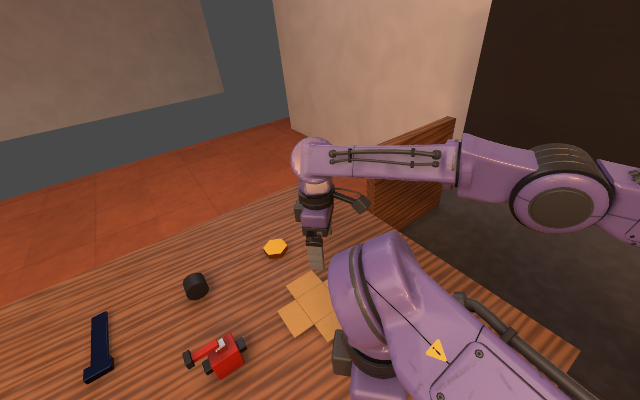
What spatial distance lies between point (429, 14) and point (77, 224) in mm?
3181

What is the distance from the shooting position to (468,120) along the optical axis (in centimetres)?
153.6

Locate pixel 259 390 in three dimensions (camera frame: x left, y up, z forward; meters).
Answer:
(0.111, -0.351, 0.504)

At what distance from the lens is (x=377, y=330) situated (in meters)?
0.19

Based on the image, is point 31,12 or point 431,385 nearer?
point 431,385

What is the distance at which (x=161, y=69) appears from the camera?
541.7cm

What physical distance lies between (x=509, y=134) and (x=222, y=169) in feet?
8.56

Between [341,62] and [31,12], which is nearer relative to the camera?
[341,62]

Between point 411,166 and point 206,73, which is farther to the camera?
point 206,73

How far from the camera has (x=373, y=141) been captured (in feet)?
8.50

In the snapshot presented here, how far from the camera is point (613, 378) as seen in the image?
0.69 meters

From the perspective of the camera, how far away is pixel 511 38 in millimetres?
1233

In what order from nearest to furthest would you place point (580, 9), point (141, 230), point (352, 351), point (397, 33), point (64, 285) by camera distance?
point (352, 351)
point (64, 285)
point (580, 9)
point (397, 33)
point (141, 230)

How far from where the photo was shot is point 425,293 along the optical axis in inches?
6.95

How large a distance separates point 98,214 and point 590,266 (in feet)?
10.92

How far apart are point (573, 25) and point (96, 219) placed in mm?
3358

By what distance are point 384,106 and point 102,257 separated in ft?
8.11

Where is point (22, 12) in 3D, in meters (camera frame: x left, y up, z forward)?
(4.503, 2.838, 4.148)

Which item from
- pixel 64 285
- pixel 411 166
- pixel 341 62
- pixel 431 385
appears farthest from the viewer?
pixel 341 62

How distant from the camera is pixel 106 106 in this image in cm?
517.8

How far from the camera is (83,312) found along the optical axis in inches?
26.74

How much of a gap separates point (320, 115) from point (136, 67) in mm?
4305

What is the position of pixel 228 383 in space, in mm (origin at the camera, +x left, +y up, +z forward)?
(173, -347, 518)
